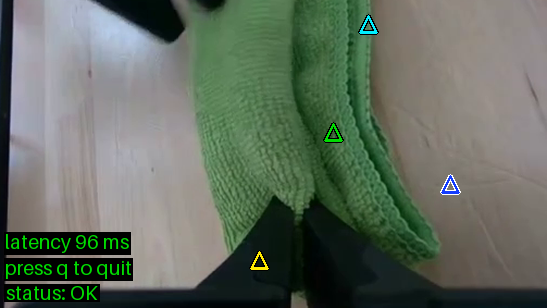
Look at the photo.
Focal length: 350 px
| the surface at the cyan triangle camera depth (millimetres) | 113 |
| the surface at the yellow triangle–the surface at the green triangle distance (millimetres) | 55 |
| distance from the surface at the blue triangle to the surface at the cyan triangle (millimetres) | 56 |
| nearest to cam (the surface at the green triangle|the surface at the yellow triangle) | surface at the yellow triangle |
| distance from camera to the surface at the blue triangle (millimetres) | 97 |
